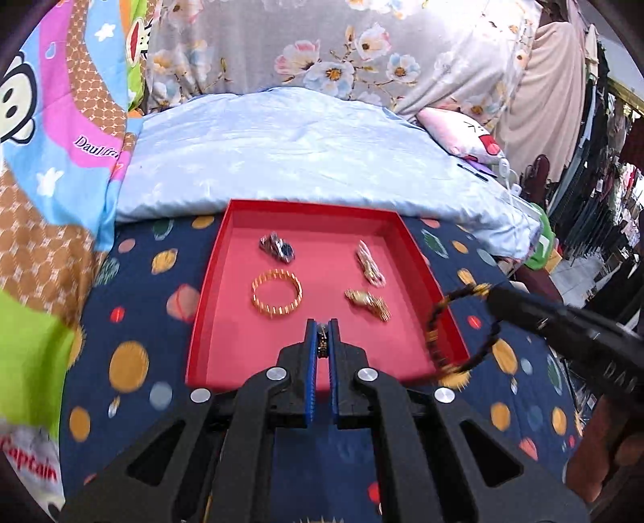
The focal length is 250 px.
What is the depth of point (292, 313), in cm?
25.6
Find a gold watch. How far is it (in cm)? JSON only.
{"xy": [368, 302], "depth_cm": 27.1}
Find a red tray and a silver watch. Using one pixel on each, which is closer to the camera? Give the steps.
Red tray: at (205, 306), depth ≈ 20.4 cm
Silver watch: at (277, 246), depth ≈ 29.9 cm
Comparison: 20.4 < 29.9
Answer: red tray
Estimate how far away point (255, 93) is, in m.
0.84
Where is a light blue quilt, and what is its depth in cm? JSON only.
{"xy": [306, 153], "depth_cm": 49.2}
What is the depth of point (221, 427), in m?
0.06
